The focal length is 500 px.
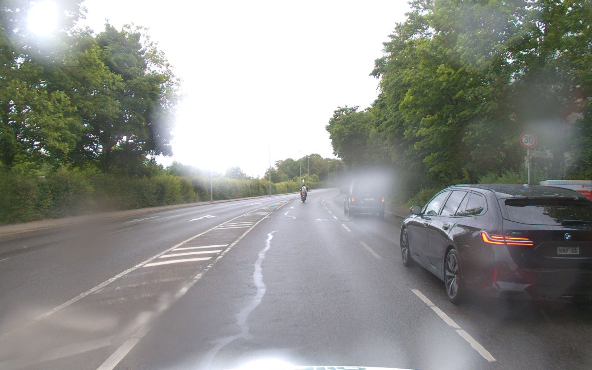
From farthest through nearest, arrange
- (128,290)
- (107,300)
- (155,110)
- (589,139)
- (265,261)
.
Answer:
(155,110) > (589,139) > (265,261) > (128,290) > (107,300)

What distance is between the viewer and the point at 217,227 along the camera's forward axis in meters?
15.8

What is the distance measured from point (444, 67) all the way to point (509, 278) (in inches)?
660

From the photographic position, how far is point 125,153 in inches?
1407

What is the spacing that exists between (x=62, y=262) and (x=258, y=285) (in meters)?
4.36

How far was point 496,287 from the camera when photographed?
17.0ft

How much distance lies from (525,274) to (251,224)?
499 inches

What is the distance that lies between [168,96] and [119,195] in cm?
878

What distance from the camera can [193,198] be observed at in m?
49.0

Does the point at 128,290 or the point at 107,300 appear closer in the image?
the point at 107,300

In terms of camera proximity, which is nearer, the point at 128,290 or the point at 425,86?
the point at 128,290

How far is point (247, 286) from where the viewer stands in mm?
6981

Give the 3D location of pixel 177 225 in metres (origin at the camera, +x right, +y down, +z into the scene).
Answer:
(-4.31, 1.44, 17.41)

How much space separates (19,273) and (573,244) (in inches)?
316

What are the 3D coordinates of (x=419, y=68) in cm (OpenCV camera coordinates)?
(615, -562, 2583)

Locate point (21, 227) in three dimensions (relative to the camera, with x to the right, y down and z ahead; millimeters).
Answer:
(-10153, 1563, 18093)

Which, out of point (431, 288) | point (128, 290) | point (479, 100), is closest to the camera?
point (128, 290)

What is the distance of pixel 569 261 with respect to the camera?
5056mm

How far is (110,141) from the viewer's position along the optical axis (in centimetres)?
3257

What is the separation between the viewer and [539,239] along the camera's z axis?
16.7ft

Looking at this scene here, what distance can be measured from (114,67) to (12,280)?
2508cm

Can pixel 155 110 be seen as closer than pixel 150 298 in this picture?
No

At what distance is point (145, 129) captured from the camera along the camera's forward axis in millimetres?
30752
